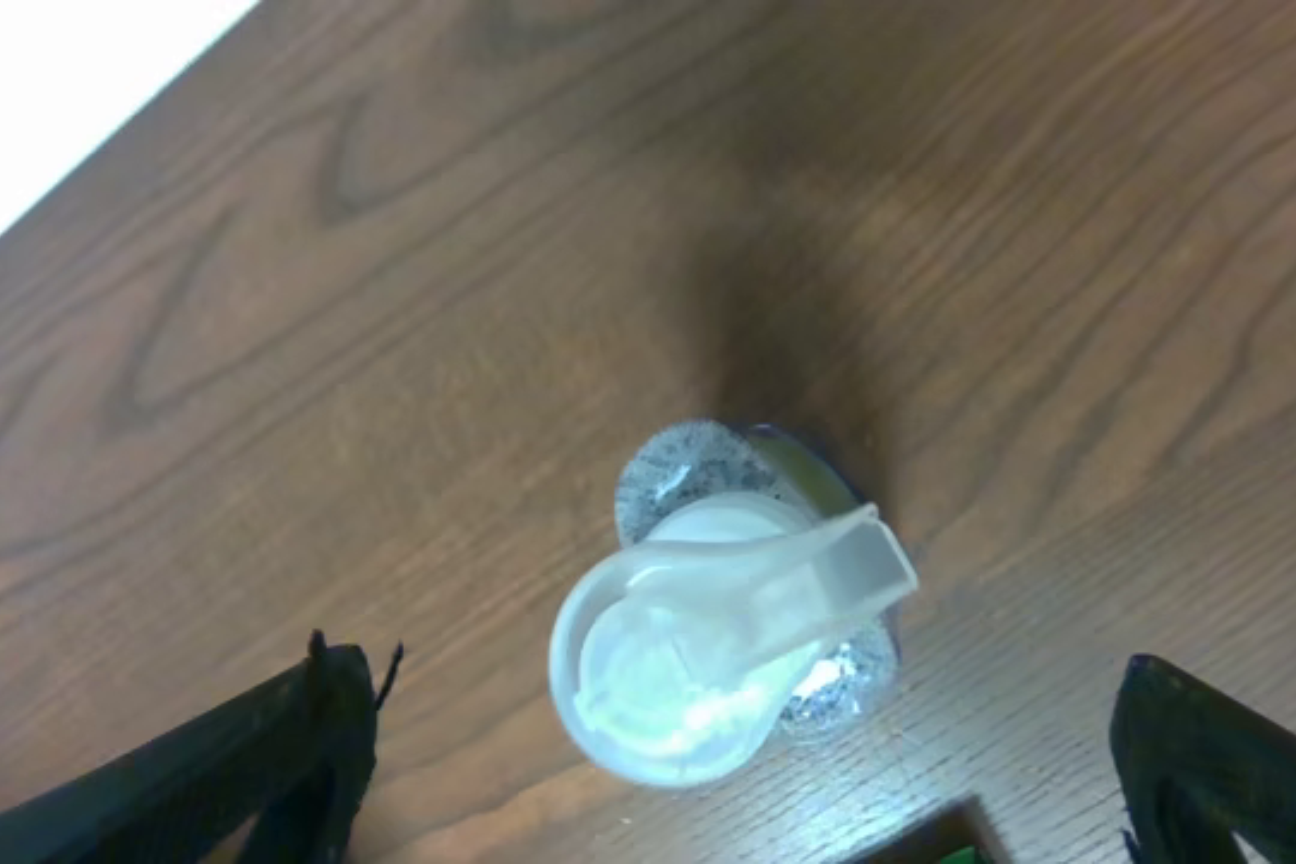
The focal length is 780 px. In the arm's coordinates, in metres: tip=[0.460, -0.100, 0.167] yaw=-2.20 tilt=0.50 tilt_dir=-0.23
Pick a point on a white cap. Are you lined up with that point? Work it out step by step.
White cap: at (656, 625)
Where the gripper would land: (762, 681)
Gap right in the picture: about -0.016 m
Gap up in the picture: about 0.007 m
Picture right, in the arm's axes = (cos(yaw), sin(yaw)) = (cos(-2.20), sin(-2.20)) = (-0.589, -0.808)
Picture up, in the arm's axes = (-sin(yaw), cos(yaw)) = (0.808, -0.589)
Move = gap right * picture right + gap up * picture up = -0.016 * (-0.589, -0.808) + 0.007 * (0.808, -0.589) = (0.015, 0.009) m
Goal = tip + move = (0.460, -0.100) + (0.015, 0.009) = (0.475, -0.091) m
Length of the move = sqrt(0.015^2 + 0.009^2) = 0.017 m
Lined up (within 0.02 m)? 0.017 < 0.02, so yes
